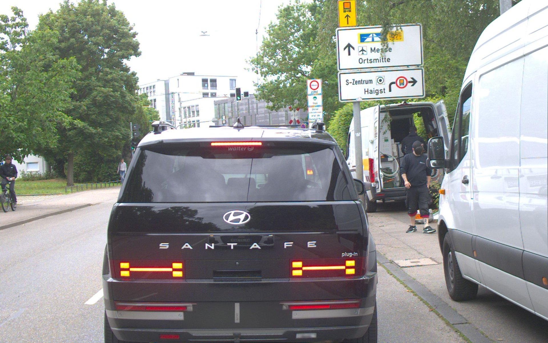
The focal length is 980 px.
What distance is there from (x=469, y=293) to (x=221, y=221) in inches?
162

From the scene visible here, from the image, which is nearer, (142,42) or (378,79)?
(378,79)

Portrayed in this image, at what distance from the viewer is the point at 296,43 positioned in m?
62.0

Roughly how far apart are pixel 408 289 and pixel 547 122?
5.10 meters

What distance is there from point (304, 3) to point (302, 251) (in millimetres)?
58118

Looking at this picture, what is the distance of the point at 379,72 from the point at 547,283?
16804mm

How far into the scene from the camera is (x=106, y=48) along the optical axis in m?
58.2

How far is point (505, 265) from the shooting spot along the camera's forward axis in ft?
24.6

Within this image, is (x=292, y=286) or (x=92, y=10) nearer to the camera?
(x=292, y=286)

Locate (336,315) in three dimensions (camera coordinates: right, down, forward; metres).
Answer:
(0.40, 0.91, 6.07)

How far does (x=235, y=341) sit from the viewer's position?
5.94 metres

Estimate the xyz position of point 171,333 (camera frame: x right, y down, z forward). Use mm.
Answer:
(-617, 1008, 5998)

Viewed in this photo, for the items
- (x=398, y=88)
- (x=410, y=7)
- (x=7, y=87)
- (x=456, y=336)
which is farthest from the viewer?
(x=7, y=87)

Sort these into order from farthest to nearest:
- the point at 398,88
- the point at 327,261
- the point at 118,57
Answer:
the point at 118,57 > the point at 398,88 > the point at 327,261

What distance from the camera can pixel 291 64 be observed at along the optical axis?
63.0 metres

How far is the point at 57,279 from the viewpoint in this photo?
488 inches

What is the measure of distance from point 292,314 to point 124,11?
5666 centimetres

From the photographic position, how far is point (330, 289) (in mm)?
6029

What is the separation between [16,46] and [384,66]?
17378 millimetres

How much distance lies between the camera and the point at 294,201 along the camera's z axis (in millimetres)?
6086

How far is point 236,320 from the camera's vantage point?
6155mm

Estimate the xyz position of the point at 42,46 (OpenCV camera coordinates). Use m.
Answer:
(-8.20, -4.30, 34.94)

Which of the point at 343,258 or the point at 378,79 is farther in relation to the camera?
the point at 378,79
